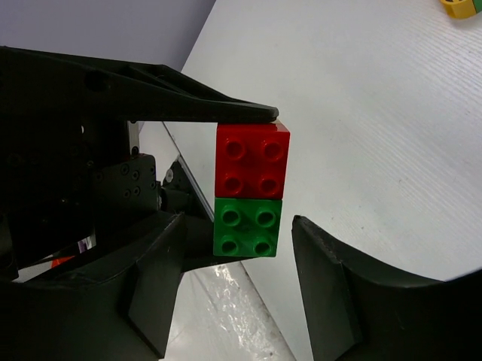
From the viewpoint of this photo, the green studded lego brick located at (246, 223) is 140 millimeters away.
